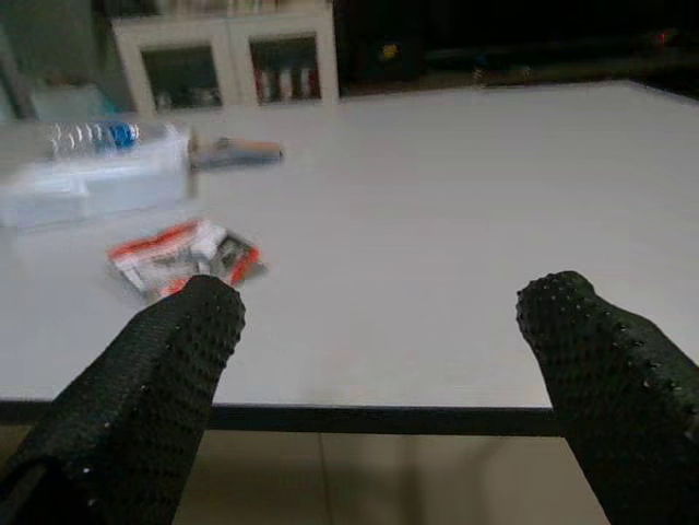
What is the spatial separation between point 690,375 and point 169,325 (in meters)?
0.079

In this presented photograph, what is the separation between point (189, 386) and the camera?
75 millimetres

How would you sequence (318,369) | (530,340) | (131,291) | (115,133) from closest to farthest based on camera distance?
(530,340) → (318,369) → (131,291) → (115,133)

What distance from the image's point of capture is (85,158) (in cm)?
42.9

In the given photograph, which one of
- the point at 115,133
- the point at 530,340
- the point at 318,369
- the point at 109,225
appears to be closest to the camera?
the point at 530,340

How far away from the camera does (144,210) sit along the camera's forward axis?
1.235 feet

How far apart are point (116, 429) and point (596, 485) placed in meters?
0.077

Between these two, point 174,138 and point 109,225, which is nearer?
point 109,225

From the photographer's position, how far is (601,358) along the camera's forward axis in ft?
0.241

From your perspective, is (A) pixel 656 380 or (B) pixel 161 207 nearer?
(A) pixel 656 380

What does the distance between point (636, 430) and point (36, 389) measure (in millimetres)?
233

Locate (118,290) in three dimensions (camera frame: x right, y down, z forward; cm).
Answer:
(-14.1, 1.9, 26.5)

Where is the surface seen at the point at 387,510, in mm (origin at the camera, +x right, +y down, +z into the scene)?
(71, 476, 825)

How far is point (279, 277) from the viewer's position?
26.8 centimetres

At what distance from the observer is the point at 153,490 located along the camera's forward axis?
6.4 cm

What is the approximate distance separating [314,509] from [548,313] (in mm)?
889

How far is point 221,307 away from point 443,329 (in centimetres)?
15.3

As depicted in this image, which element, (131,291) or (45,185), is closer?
(131,291)

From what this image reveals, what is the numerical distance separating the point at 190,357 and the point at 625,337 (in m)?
0.072

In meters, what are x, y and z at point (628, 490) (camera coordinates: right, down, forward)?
(0.043, 0.036, 0.067)

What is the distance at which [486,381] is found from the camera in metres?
0.190

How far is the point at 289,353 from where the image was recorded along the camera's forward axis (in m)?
0.212

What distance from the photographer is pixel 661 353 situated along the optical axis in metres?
0.066
